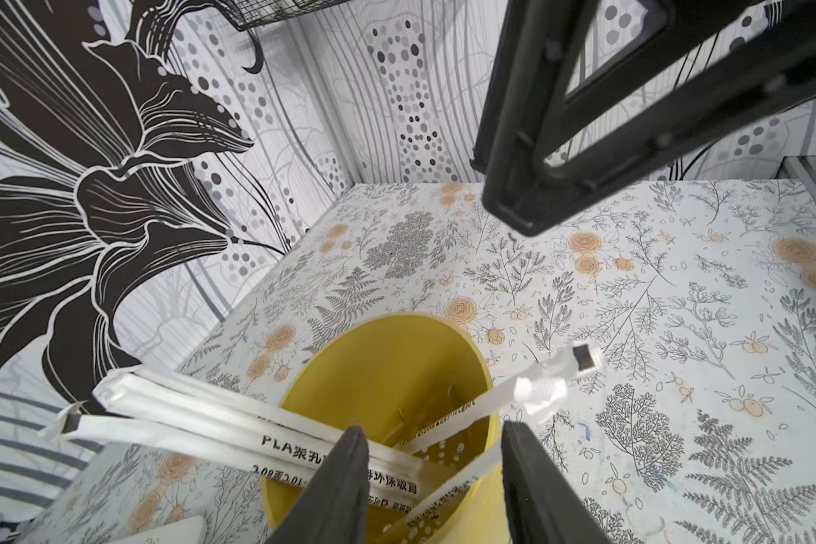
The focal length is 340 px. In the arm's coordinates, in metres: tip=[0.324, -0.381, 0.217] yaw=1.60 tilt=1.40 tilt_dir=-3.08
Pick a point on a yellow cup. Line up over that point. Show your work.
Yellow cup: pixel (403, 368)
Where the gripper would land: (466, 513)
Error right in the image ~ -0.041 m
Error up in the image ~ 0.090 m
Image right, in the arm's axes = (cos(yaw), sin(yaw)) = (cos(1.60), sin(1.60)) = (-0.029, 1.000)
Image up, in the arm's axes = (-sin(yaw), cos(yaw)) = (-1.000, -0.029)
Move = error right * image right + error up * image up = -0.041 * (-0.029, 1.000) + 0.090 * (-1.000, -0.029) = (-0.089, -0.044) m
Goal = tip + move = (0.324, -0.381) + (-0.089, -0.044) = (0.235, -0.425) m
Length of the move = sqrt((-0.089)**2 + (-0.044)**2) = 0.099 m
Lined up to begin with (within 0.02 m)? 0.099 >= 0.02, so no
